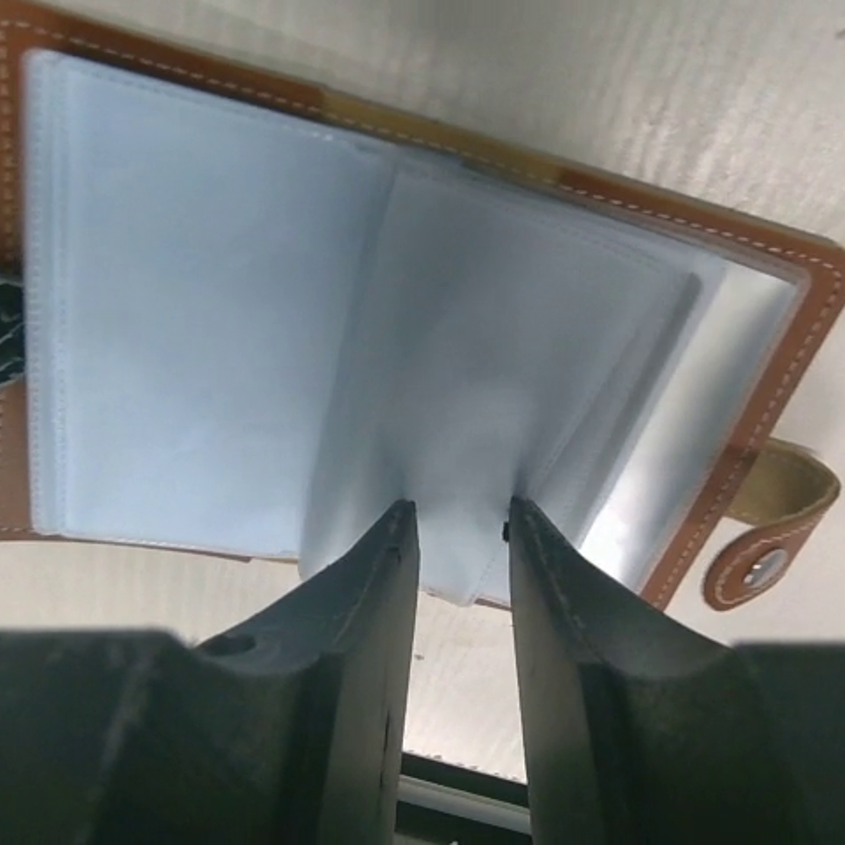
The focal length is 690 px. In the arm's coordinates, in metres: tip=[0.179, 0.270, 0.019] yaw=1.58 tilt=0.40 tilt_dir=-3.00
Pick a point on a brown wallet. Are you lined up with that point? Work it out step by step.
Brown wallet: pixel (766, 483)
Where the gripper would land: (464, 505)
Error right in the picture ~ 0.066 m
Error up in the picture ~ 0.002 m
Picture right, in the arm's axes = (cos(yaw), sin(yaw)) = (cos(1.58), sin(1.58)) = (-0.009, 1.000)
Picture up, in the arm's axes = (-sin(yaw), cos(yaw)) = (-1.000, -0.009)
Move = error right * picture right + error up * picture up = 0.066 * (-0.009, 1.000) + 0.002 * (-1.000, -0.009) = (-0.003, 0.066) m
Goal = tip + move = (0.179, 0.270) + (-0.003, 0.066) = (0.176, 0.336) m
Distance to move = sqrt((-0.003)**2 + 0.066**2) = 0.066 m
Lined up (within 0.02 m)? 0.066 >= 0.02, so no
